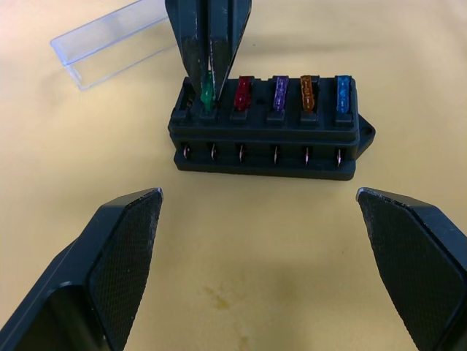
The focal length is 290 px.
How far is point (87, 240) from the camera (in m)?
0.064
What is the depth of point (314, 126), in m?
0.132
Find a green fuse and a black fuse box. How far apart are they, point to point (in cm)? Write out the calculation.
Green fuse: at (208, 91), depth ≈ 13.5 cm
Black fuse box: at (258, 140), depth ≈ 13.9 cm
Difference across the image ≈ 3.3 cm
Depth difference = 13.9 - 13.5 = 0.4 cm
Total distance = sqrt(difference across the image^2 + depth difference^2) = sqrt(3.3^2 + 0.4^2) = 3.3 cm
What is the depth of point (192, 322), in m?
0.120
